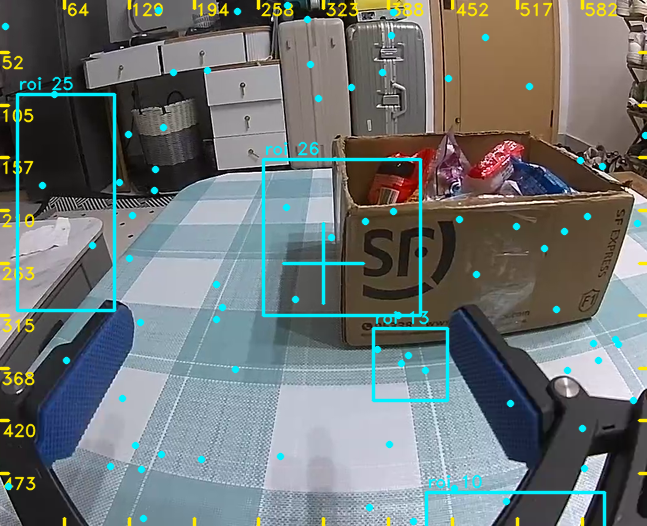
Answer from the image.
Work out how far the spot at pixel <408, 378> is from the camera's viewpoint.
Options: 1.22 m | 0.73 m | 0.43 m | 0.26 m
0.26 m
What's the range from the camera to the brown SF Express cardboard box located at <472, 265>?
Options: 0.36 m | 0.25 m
0.25 m
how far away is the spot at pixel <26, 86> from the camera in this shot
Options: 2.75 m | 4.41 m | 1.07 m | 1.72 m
1.72 m
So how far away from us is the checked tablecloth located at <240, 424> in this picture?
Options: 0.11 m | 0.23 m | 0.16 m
0.23 m
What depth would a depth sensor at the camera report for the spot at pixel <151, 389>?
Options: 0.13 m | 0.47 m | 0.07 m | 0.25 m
0.25 m
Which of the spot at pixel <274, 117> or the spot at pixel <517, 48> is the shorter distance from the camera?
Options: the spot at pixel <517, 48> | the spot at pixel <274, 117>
the spot at pixel <274, 117>
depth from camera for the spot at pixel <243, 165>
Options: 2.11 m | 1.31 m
2.11 m
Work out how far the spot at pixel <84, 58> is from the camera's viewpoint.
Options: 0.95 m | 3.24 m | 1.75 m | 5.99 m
1.75 m
